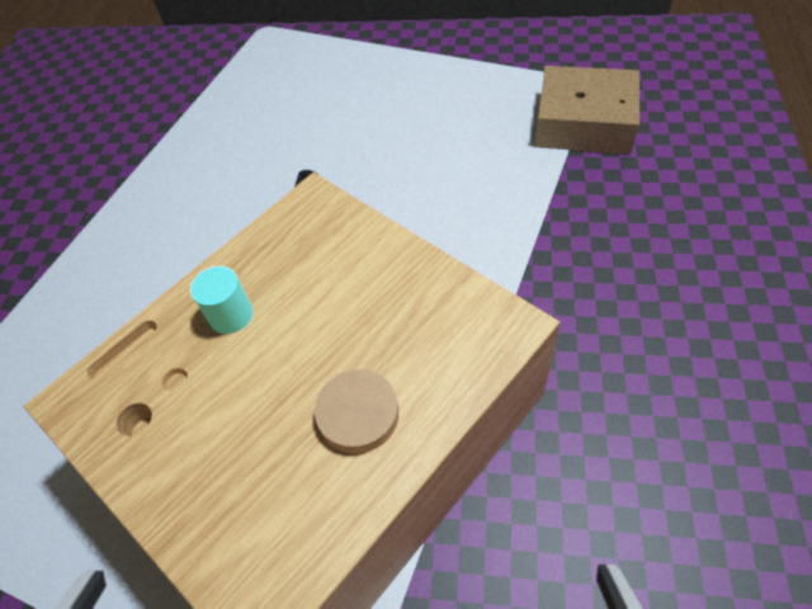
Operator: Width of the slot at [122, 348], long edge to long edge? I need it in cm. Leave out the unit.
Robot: 0.9
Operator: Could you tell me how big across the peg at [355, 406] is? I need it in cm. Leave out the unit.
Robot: 3.4
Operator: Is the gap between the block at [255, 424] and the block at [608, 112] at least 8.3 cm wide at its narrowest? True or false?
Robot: True
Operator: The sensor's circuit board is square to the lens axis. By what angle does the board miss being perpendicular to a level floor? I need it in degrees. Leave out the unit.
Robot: 56
